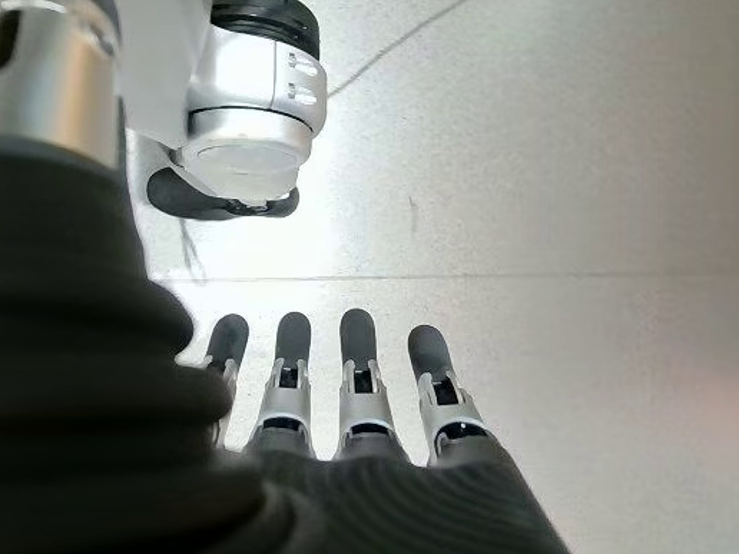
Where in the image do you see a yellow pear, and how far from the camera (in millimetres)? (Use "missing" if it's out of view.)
missing
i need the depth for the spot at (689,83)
The camera is 549 mm from the spot at (689,83).
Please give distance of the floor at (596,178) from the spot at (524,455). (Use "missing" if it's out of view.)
Close to 347 mm.
